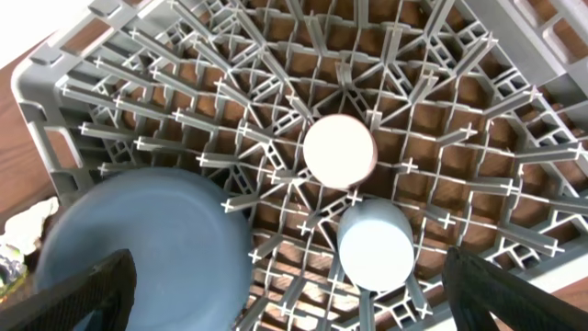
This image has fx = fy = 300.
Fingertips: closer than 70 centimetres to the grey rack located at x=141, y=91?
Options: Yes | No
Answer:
Yes
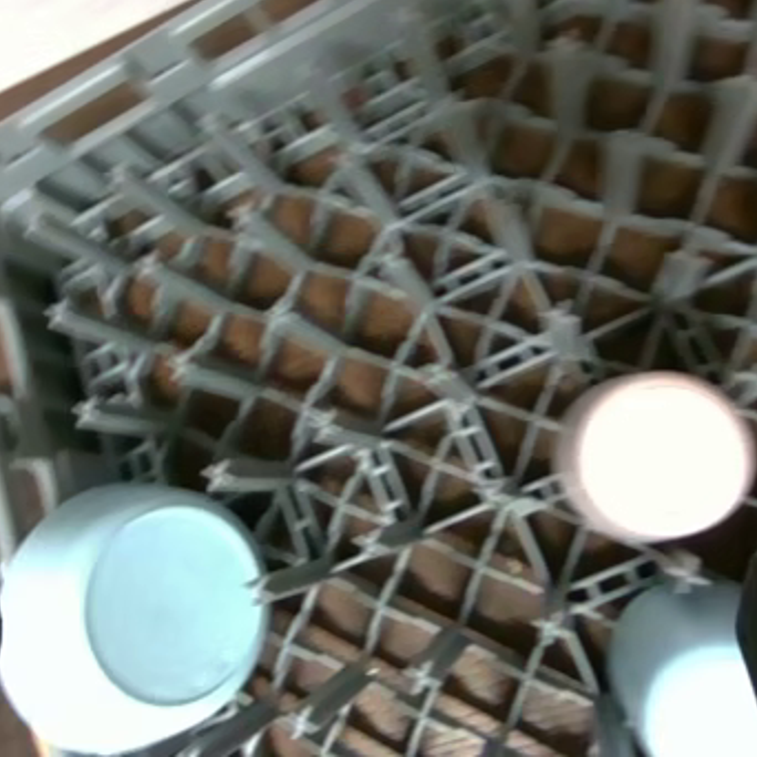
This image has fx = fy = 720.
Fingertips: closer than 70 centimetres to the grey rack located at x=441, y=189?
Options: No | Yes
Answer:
Yes
